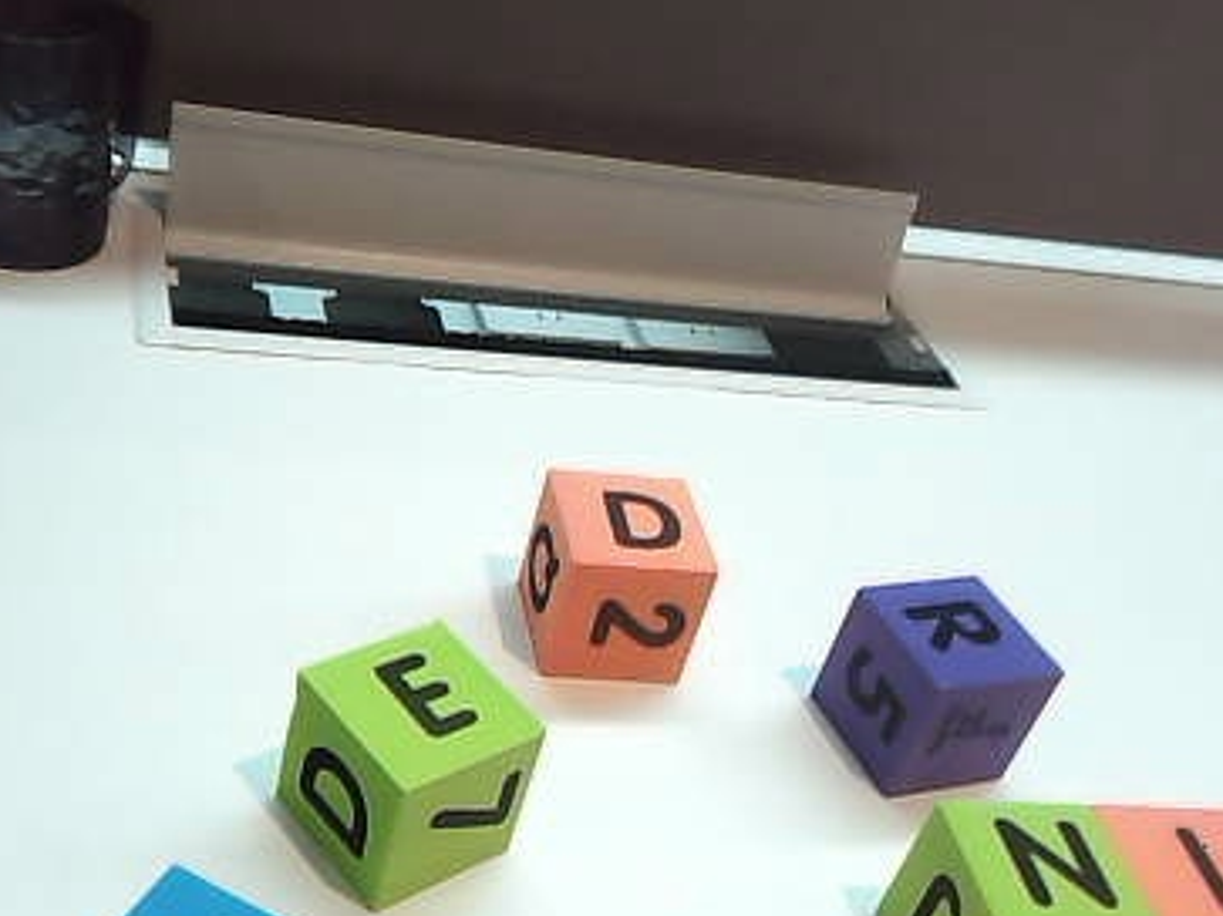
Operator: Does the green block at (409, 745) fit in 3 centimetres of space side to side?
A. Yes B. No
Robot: B
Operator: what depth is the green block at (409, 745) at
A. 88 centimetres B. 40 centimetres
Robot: B
